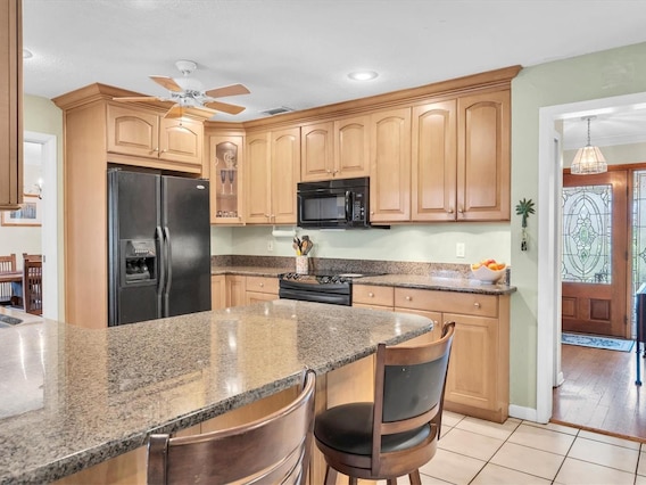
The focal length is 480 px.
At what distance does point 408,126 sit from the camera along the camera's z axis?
377 cm

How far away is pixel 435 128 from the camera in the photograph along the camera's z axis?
3643 mm

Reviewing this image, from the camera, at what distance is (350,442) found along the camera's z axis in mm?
1415

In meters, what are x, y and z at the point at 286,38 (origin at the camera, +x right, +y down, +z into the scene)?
(-0.21, -1.17, 2.74)

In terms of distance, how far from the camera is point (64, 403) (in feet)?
3.27

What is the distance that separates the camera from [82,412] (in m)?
0.95

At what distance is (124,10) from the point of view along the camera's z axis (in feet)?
7.83

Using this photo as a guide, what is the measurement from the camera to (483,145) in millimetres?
3422

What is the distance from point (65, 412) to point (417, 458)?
96 cm

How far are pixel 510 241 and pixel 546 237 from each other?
1.25 ft

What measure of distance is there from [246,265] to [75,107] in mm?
2280

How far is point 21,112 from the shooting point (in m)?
1.19

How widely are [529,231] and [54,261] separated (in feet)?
12.2

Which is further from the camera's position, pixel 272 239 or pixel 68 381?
pixel 272 239

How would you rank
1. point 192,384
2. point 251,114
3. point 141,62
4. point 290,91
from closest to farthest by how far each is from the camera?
point 192,384 < point 141,62 < point 290,91 < point 251,114

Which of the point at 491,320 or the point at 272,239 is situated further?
the point at 272,239

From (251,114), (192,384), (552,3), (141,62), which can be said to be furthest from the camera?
(251,114)

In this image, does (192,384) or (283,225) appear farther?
(283,225)

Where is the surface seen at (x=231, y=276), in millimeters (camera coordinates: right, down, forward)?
(-888, 325, 4624)

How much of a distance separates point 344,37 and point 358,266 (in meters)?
2.22

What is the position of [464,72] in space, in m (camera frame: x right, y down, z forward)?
(0.99, -1.19, 3.35)

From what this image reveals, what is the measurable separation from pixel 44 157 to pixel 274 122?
199 centimetres

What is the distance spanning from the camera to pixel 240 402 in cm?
106
